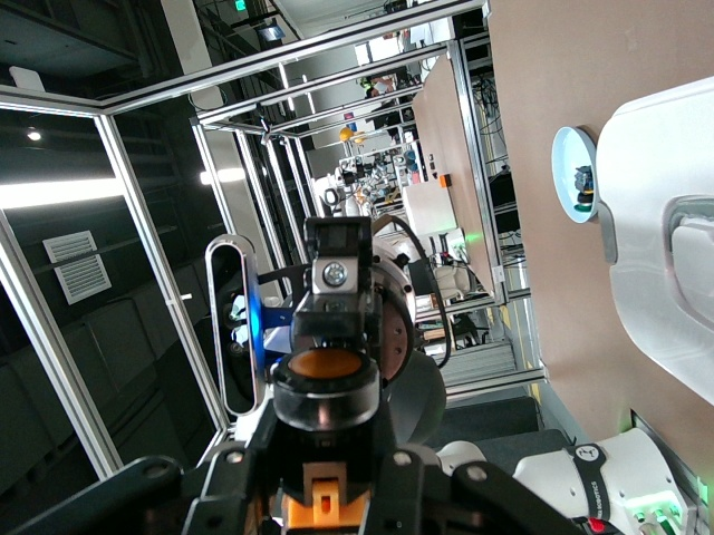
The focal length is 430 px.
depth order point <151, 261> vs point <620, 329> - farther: point <151, 261>
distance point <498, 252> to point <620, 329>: 144.3 cm
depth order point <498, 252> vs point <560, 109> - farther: point <498, 252>
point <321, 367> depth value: 14.7 cm
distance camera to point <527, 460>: 80.0 cm
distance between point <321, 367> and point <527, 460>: 79.8 cm
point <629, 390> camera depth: 82.1 cm
